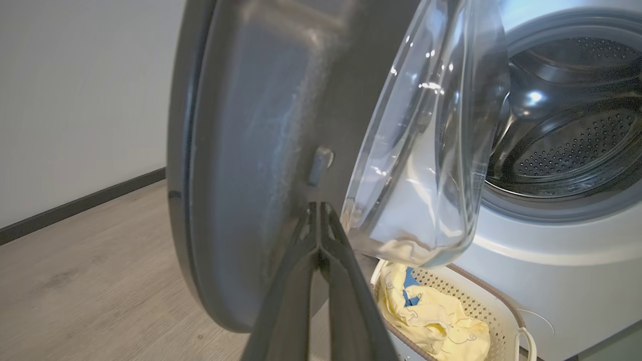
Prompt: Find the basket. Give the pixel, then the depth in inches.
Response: (466,301), 22 inches

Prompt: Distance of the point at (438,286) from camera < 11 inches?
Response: No

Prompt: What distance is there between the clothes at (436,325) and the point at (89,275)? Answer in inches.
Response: 32

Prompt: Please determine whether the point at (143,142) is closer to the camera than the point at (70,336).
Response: No

